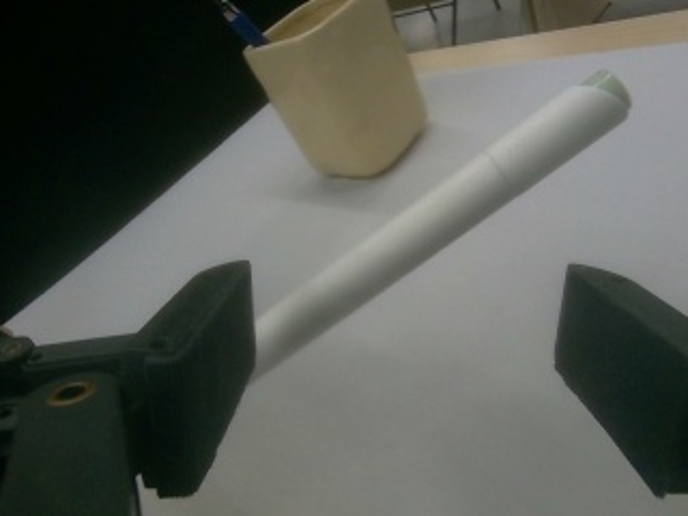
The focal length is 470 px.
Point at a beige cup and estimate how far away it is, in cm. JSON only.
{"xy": [334, 69], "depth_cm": 29.1}
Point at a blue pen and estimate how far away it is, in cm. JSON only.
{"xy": [244, 26], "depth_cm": 31.1}
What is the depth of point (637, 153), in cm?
24.8
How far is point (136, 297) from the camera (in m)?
0.37
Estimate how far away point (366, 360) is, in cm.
22.7
